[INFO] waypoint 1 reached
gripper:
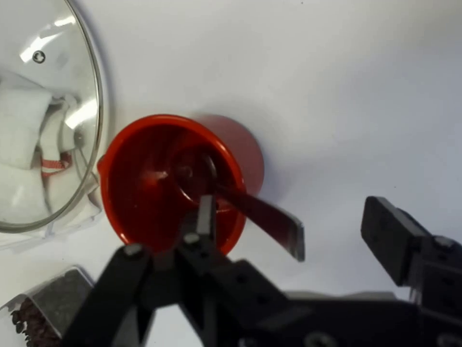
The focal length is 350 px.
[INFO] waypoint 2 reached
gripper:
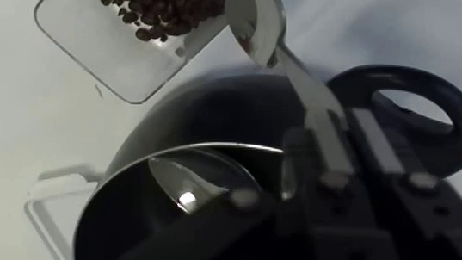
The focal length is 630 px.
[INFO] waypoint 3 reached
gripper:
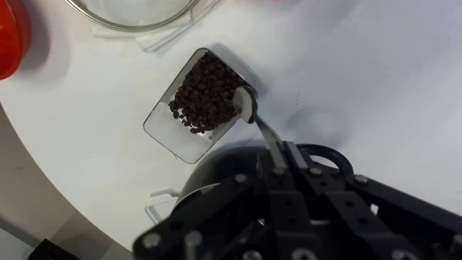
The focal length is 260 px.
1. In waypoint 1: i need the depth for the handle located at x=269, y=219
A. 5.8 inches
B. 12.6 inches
A
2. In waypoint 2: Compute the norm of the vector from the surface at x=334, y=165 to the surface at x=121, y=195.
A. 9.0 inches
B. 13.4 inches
B
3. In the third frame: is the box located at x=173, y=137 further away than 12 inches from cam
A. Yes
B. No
A
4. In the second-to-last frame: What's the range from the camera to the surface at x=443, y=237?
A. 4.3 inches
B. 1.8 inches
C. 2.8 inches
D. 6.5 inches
A
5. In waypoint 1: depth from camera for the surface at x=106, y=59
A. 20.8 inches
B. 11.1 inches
B
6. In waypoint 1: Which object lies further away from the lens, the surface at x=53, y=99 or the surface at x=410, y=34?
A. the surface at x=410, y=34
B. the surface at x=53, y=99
B
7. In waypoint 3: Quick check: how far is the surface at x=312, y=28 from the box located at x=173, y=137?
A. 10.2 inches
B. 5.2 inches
A
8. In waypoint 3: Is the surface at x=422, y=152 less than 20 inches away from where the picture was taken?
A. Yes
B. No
A
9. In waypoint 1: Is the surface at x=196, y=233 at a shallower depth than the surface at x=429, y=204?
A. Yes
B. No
A
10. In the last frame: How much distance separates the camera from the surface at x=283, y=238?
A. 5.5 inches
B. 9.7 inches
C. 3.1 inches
C
